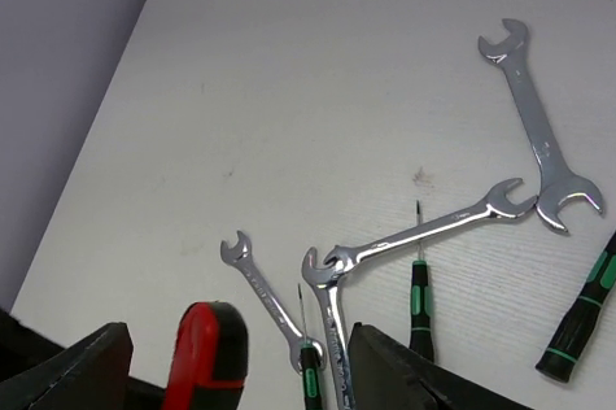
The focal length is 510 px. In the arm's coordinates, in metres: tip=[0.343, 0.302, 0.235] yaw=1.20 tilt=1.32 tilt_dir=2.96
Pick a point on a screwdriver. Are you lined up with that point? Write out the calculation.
Screwdriver: pixel (571, 337)
Where the gripper would land if lowered vertically: (245, 338)
Error right in the picture ≈ 0.073 m
Error up in the picture ≈ 0.034 m
Picture right, in the arm's axes = (cos(yaw), sin(yaw)) = (cos(1.20), sin(1.20)) = (0.362, 0.932)
Picture up, in the arm's axes = (-sin(yaw), cos(yaw)) = (-0.932, 0.362)
Move = error right · picture right + error up · picture up = 0.073 · (0.362, 0.932) + 0.034 · (-0.932, 0.362) = (-0.005, 0.080) m
Goal = tip + move = (0.343, 0.302) + (-0.005, 0.080) = (0.338, 0.382) m
Distance to move = √((-0.005)² + 0.080²) = 0.080 m
Lined up (within 0.02 m)? 0.080 ≥ 0.02, so no
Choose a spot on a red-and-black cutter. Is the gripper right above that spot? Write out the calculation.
Red-and-black cutter: pixel (208, 373)
Where the gripper would land if lowered vertically: (245, 338)
Error right in the picture ≈ -0.014 m
Error up in the picture ≈ -0.009 m
Picture right, in the arm's axes = (cos(yaw), sin(yaw)) = (cos(1.20), sin(1.20)) = (0.362, 0.932)
Picture up, in the arm's axes = (-sin(yaw), cos(yaw)) = (-0.932, 0.362)
Move = error right · picture right + error up · picture up = -0.014 · (0.362, 0.932) + (-0.009) · (-0.932, 0.362) = (0.003, -0.016) m
Goal = tip + move = (0.343, 0.302) + (0.003, -0.016) = (0.346, 0.286) m
Distance to move = √(0.003² + (-0.016)²) = 0.016 m
Lined up (within 0.02 m)? 0.016 < 0.02, so yes
